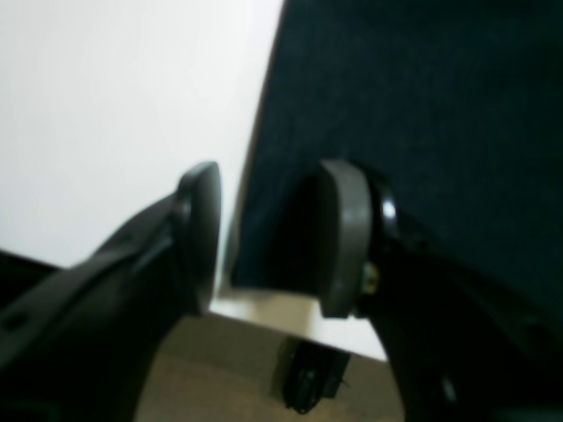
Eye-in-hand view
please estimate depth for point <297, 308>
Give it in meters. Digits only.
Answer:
0.118
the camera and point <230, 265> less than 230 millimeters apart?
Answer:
yep
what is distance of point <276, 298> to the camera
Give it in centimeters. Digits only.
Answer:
11.7
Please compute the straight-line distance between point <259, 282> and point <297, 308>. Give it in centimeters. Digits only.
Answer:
1.5
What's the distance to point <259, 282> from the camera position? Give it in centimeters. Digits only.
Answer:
11.5
